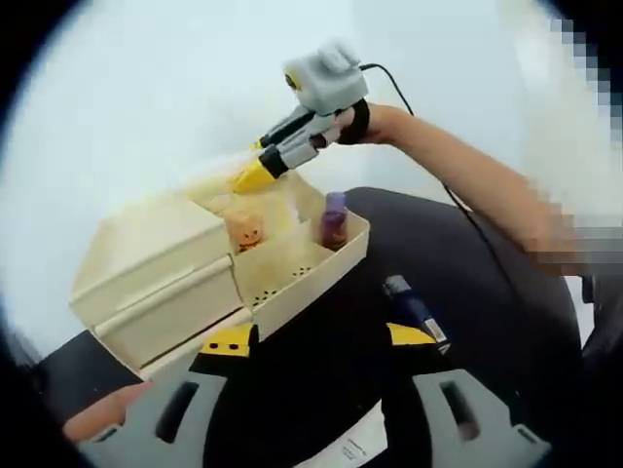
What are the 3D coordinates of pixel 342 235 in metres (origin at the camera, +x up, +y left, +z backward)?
(-0.001, -0.038, -0.301)

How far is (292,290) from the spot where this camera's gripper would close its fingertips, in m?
0.092

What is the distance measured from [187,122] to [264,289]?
0.286 meters

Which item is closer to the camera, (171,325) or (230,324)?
(171,325)

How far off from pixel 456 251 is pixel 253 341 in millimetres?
379

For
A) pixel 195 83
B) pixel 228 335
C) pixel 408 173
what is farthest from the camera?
pixel 408 173

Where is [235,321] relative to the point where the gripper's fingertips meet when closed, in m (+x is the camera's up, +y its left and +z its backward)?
(-0.026, 0.070, -0.038)

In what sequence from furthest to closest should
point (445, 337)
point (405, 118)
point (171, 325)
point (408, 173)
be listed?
point (408, 173), point (405, 118), point (445, 337), point (171, 325)

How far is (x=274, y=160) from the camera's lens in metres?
0.188

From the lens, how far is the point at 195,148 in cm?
27.2

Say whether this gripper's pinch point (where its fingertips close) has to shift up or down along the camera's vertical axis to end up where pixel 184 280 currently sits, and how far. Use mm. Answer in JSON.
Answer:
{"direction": "up", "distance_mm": 19}

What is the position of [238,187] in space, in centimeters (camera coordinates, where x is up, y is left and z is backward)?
(4.8, 7.9, -19.6)

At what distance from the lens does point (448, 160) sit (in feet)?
0.633

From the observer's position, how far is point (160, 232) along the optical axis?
127mm

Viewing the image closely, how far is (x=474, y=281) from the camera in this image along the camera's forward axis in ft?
0.821

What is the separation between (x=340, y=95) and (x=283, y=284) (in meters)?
0.248

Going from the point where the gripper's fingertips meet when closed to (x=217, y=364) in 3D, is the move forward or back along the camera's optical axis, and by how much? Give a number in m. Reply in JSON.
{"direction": "back", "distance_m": 0.059}

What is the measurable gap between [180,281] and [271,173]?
0.130m

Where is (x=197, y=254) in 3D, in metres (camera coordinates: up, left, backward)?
(-0.014, 0.081, -0.122)

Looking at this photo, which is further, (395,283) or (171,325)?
(395,283)

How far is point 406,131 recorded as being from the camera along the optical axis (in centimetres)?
20.3

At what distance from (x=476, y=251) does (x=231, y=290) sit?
0.421 m

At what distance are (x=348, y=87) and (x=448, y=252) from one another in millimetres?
323

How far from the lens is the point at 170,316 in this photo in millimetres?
115

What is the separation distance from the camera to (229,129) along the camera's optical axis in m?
0.307

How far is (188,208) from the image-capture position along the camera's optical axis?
0.551ft

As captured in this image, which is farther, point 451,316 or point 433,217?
point 433,217
